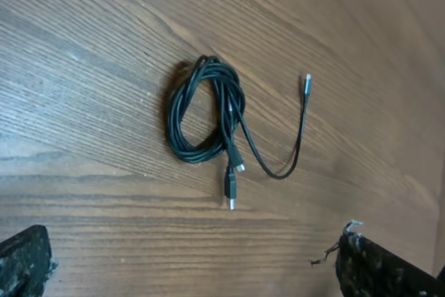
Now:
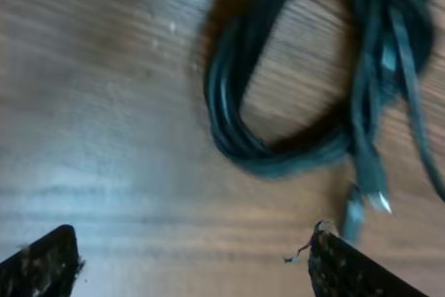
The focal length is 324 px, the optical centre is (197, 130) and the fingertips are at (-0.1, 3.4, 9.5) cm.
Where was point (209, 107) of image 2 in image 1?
[167, 131]
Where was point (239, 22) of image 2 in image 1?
[183, 95]
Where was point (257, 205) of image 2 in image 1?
[187, 185]
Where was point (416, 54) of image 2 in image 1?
[239, 104]
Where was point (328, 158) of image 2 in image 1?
[216, 152]
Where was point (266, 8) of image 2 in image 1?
[191, 89]
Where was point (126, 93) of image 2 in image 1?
[128, 123]
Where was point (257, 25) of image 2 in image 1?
[187, 96]
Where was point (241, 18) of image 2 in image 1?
[183, 93]
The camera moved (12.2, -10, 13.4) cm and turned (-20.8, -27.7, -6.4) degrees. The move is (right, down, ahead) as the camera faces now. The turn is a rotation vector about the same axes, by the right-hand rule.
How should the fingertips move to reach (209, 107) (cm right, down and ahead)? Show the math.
Same point in image 1: (167, 131)
Lens distortion: small
Corrected for the turn = (167, 131) rotated by (20.8, 27.7, 6.4) degrees = (344, 7)
Disparity in x = 344 - 209 = 135 px
Pixels from centre = 344 - 197 = 147 px
Depth = (focal length * move right - pixels from centre * move ahead) / disparity = (324 * 12.2 - 147 * 13.4) / 135 = (3952.8 - 1969.8) / 135 = 1983 / 135 = 14.7 cm
Right of the camera = (x - centre x) * depth / focal length = (209 - 197) * 14.7 / 324 = 0.5 cm
Down from the camera = (y - centre y) * depth / focal length = (107 - 130) * 14.7 / 324 = -1.0 cm
Offset = (right, down, depth) - fingertips = (0.5, -1.0, 14.7) - (-0.1, 3.4, 9.5) = (0.6, -4.4, 5.2) cm
Between the fingers? no
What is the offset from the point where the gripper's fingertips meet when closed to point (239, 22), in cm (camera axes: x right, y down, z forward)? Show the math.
Same point in image 1: (183, 95)
Lens distortion: small
Corrected for the turn = (183, 95) rotated by (20.8, 27.7, 6.4) degrees = (374, -41)
Disparity in x = 374 - 239 = 135 px
Pixels from centre = 374 - 197 = 177 px
Depth = (focal length * move right - pixels from centre * move ahead) / disparity = (324 * 12.2 - 177 * 13.4) / 135 = (3952.8 - 2371.8) / 135 = 1581 / 135 = 11.7 cm
Right of the camera = (x - centre x) * depth / focal length = (239 - 197) * 11.7 / 324 = 1.5 cm
Down from the camera = (y - centre y) * depth / focal length = (22 - 130) * 11.7 / 324 = -3.9 cm
Offset = (right, down, depth) - fingertips = (1.5, -3.9, 11.7) - (-0.1, 3.4, 9.5) = (1.6, -7.3, 2.2) cm
Between the fingers? no
